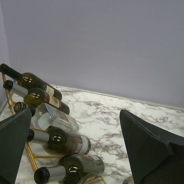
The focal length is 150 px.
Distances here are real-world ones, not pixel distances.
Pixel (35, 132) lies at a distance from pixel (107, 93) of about 56.4 centimetres.
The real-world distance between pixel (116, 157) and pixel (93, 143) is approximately 10.4 centimetres.
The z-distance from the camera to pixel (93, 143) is 59.4 centimetres.
